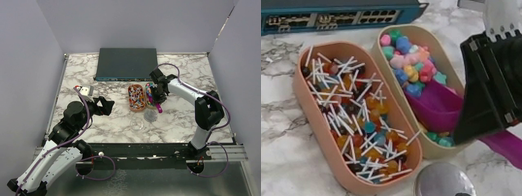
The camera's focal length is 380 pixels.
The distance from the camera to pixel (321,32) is 534 millimetres.
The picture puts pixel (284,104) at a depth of 449 millimetres.
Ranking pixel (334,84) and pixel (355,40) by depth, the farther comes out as pixel (355,40).
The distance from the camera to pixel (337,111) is 447 millimetres.
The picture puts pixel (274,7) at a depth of 468 millimetres.
